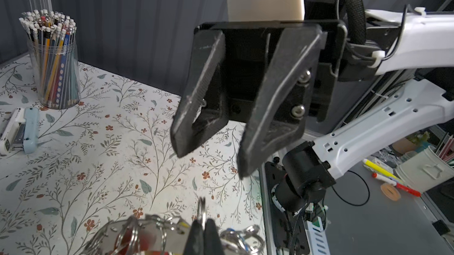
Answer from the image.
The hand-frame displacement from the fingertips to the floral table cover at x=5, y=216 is 29.3 cm left, 17.8 cm down and 15.4 cm forward.
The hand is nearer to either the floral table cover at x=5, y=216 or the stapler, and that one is the floral table cover.
